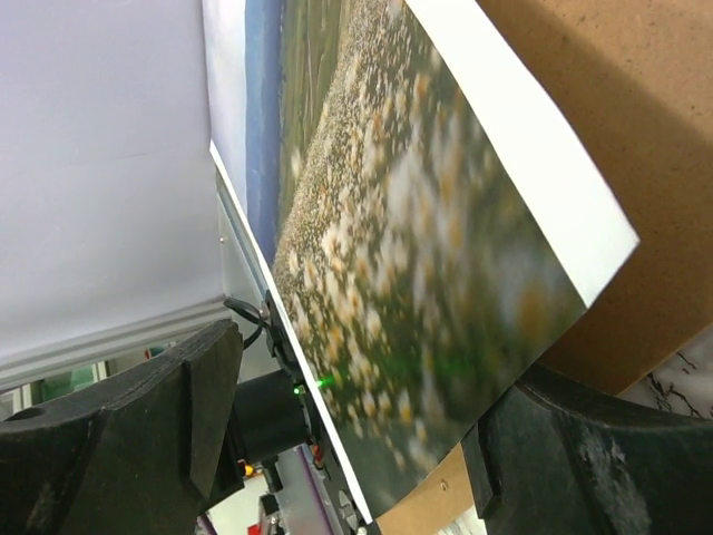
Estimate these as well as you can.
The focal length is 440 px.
What is the distance between the camera and the surface at x=80, y=266? I need it in centimeters.
around 52.4 centimeters

Tell me the distance between the surface at x=30, y=171 and the surface at x=80, y=266. I need it in centimeters.
around 14.7 centimeters

How much distance lies between the surface at x=41, y=20 and the surface at x=110, y=379, point to point? I need it in centimeters.
around 37.0 centimeters

Depth reading at the surface at x=110, y=379? I need it in centimeters.
around 9.2 centimeters

The surface at x=30, y=171 vs the surface at x=628, y=297: is the first one farther from the camera? Answer yes or no.
yes

Need the camera-distance difference: the surface at x=41, y=20 minus the surface at x=692, y=140. I need it in centimeters.
around 25.4 centimeters

